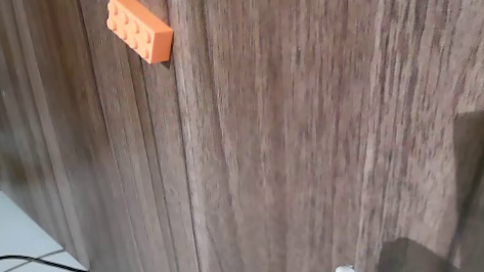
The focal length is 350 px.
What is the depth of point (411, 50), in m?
0.10
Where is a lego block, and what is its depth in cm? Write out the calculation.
Location: (142, 31)
Opposite edges: (108, 4), (170, 54)
Size in pixels = sqrt((170 - 108)^2 + (54 - 4)^2) = 80 px
Real size ≈ 3.7 cm
Distance from the camera = focal length * real size / size in pixels = 350 * 3.7 / 80 = 16.2 cm
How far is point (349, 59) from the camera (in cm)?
11.6
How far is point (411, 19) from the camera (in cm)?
10.1
